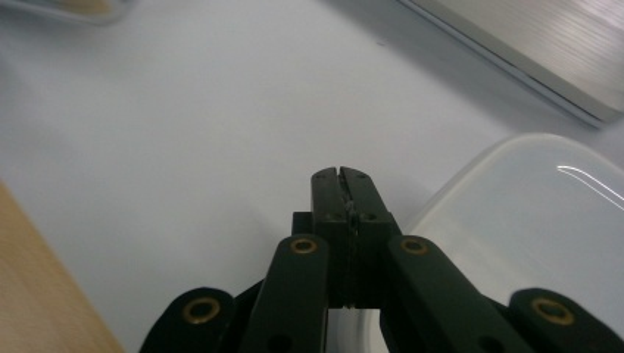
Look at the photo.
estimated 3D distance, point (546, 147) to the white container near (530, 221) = 2.0 in
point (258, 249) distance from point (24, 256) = 4.4 in
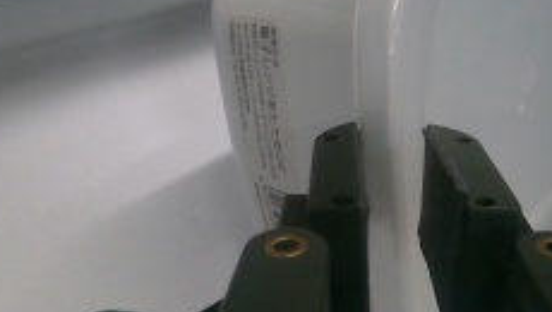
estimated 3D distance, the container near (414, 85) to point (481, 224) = 1.6 in
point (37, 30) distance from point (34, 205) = 2.7 in
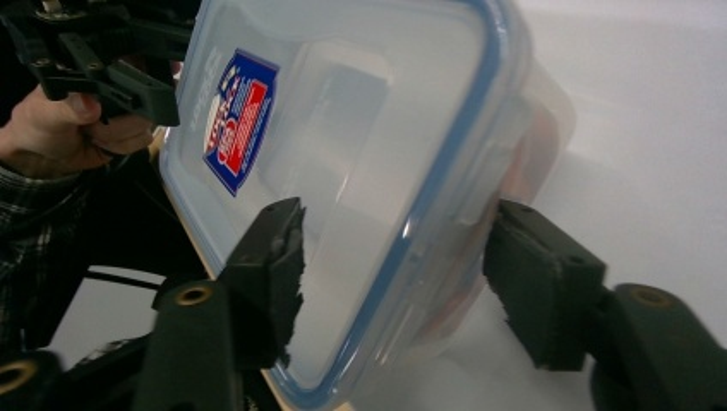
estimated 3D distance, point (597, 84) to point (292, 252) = 5.6 in
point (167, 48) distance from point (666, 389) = 11.5 in
